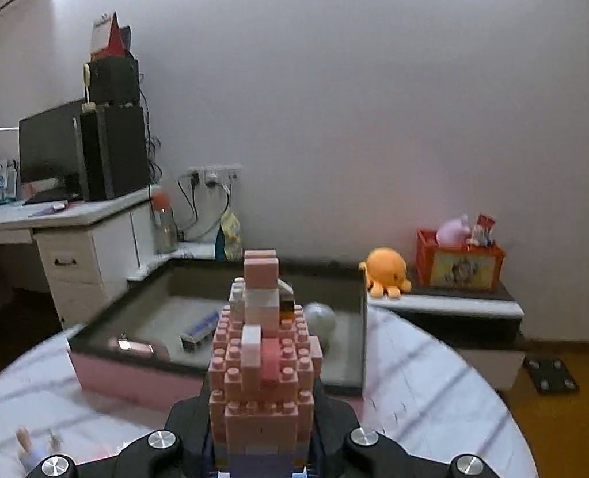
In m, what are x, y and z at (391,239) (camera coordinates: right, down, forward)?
(0.397, -0.004, 1.414)

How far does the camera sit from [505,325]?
3.448 ft

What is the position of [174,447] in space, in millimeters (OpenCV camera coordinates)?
(-27, 47, 66)

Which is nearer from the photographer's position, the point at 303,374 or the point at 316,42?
the point at 303,374

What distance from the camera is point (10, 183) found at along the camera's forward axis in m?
1.613

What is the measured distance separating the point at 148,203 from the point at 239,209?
383 mm

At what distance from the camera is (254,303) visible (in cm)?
8.4

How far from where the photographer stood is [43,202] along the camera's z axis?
1375 millimetres

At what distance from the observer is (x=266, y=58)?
1.279 m

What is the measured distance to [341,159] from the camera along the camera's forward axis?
4.449ft

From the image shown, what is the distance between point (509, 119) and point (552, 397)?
45.22 inches

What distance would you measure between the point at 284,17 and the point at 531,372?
5.937ft

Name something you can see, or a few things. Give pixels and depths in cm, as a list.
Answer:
- striped round bed (434, 408): 27.6 cm

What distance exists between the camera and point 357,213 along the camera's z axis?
140.7 centimetres

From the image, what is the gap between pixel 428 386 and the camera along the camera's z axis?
30.4 centimetres

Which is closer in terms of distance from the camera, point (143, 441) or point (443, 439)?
point (143, 441)

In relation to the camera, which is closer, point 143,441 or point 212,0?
point 143,441

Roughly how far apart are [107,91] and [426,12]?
125.7 cm
